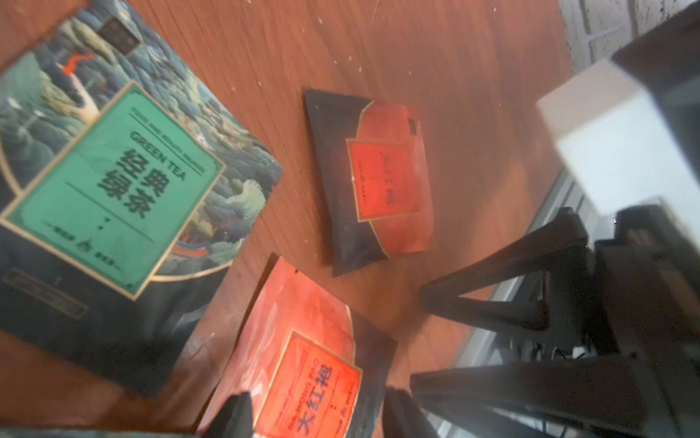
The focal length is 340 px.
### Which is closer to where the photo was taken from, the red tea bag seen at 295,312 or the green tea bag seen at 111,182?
The green tea bag.

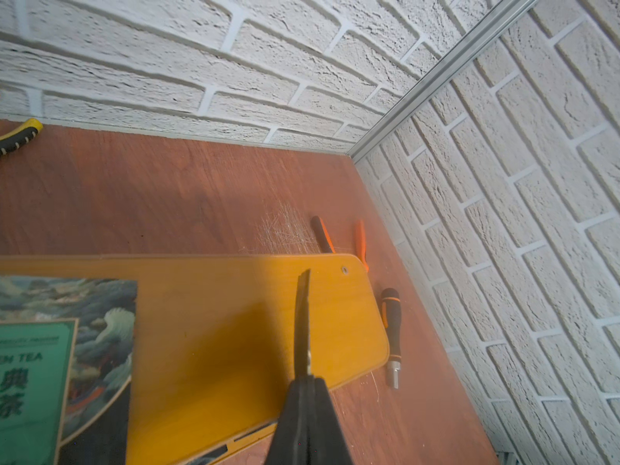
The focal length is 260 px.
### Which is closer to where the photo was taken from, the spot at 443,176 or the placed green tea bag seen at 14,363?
The placed green tea bag seen at 14,363.

